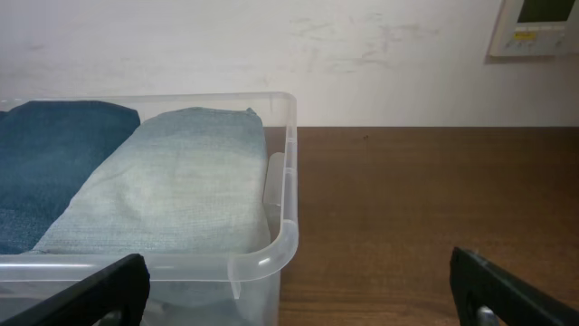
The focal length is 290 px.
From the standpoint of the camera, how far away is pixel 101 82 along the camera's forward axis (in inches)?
24.19

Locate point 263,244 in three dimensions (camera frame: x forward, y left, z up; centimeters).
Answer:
(22.0, 1.7, -6.2)

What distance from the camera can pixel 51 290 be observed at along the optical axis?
16.4cm

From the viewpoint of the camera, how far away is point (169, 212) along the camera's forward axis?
9.25 inches

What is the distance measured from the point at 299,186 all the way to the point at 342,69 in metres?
0.273

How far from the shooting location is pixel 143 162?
0.268 meters

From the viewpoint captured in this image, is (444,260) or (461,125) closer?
(444,260)

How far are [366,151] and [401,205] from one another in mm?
156

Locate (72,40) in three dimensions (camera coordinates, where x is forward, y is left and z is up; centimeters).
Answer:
(57.7, 42.5, 24.1)

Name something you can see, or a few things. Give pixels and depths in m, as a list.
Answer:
- white panel (534,28): 0.510 m
- pale wall (272,54): 0.571 m

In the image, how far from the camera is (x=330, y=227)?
1.176 ft

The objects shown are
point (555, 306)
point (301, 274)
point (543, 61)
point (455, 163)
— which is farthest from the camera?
point (543, 61)

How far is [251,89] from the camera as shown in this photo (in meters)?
0.604

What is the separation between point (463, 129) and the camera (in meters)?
0.605

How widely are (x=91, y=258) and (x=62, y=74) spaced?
62.8 cm

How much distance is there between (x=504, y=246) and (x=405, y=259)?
117mm

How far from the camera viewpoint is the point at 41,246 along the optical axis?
20.4 centimetres
